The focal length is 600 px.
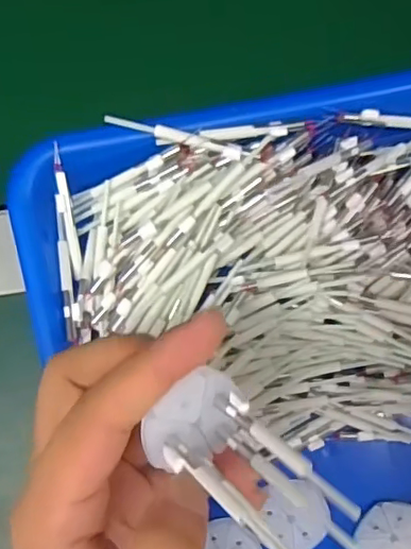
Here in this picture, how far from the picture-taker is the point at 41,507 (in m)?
0.18

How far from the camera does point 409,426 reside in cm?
28.5

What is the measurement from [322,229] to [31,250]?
0.440ft

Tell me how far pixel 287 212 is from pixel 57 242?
0.11 metres

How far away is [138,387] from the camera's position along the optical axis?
0.18 metres

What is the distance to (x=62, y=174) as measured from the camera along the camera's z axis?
286mm

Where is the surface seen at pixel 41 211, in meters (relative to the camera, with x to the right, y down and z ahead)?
(-0.073, -0.026, 0.284)

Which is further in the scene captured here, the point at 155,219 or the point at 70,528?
the point at 155,219

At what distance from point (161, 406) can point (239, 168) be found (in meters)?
0.13

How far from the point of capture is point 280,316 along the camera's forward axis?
0.28 metres

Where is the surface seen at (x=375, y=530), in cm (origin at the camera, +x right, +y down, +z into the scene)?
(8.4, 12.5, 27.1)

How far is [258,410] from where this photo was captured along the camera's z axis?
282mm

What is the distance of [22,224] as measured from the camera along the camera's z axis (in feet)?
0.92

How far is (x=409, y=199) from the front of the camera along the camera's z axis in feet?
0.94

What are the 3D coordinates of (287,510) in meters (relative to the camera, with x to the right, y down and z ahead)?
(0.041, 0.117, 0.279)

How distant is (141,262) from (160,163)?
0.04 m

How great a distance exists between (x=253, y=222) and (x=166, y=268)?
0.149 feet

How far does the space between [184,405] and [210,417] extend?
0.01 metres

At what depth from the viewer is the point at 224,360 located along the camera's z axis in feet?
0.94
